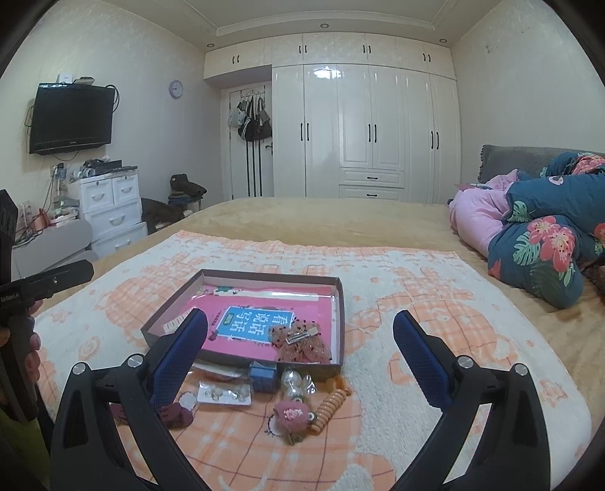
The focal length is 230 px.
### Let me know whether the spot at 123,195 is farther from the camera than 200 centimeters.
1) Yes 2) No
2) No

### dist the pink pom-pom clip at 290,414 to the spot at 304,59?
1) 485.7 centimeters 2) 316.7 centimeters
2) 316.7 centimeters

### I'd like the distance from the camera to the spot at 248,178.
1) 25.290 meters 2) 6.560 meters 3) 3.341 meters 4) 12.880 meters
3) 3.341 meters

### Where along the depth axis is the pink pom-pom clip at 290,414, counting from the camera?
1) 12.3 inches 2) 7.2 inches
2) 7.2 inches

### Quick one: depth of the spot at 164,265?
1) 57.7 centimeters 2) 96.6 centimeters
1) 57.7 centimeters

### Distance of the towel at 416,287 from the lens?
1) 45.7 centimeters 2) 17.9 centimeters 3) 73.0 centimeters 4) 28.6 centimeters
1) 45.7 centimeters

